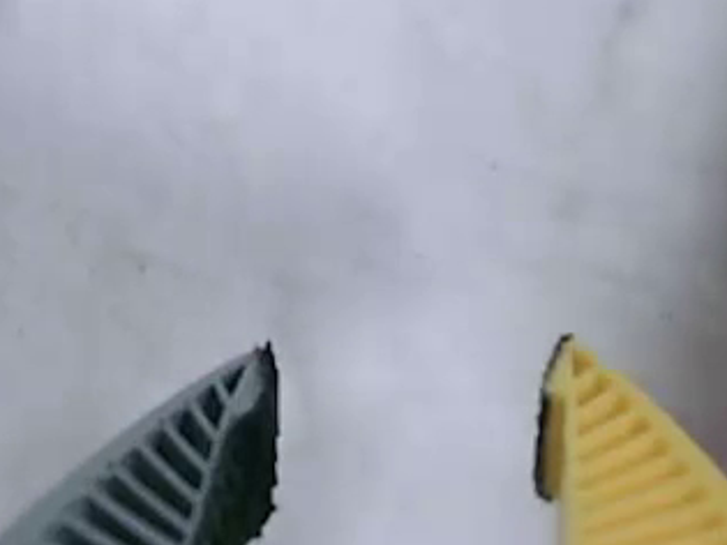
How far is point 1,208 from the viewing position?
0.15 meters

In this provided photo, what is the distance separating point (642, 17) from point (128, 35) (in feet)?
0.25

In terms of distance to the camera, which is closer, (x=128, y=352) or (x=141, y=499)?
(x=141, y=499)

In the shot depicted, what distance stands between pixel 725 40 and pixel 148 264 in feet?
0.30

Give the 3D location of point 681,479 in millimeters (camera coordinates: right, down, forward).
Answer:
(34, 22, 111)

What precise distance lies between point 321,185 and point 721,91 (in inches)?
2.37

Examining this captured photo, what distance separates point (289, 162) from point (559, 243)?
0.136 feet

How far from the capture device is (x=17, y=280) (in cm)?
15.4

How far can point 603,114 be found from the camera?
153 millimetres

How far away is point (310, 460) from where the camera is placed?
0.15 m

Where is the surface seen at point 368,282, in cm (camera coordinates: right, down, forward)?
(0.1, 0.2, 15.4)

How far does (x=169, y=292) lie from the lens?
154 mm

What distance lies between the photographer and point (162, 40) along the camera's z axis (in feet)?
0.50

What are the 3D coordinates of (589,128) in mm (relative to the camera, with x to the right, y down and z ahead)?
(33, -21, 153)

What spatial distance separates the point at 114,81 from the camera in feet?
0.50

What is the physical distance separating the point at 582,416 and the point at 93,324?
0.239 ft

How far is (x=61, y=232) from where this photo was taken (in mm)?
154

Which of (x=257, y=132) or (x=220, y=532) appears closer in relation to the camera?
(x=220, y=532)

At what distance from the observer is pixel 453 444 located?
154 millimetres

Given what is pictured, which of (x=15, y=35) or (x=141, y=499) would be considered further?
(x=15, y=35)

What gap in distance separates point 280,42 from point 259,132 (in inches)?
0.54
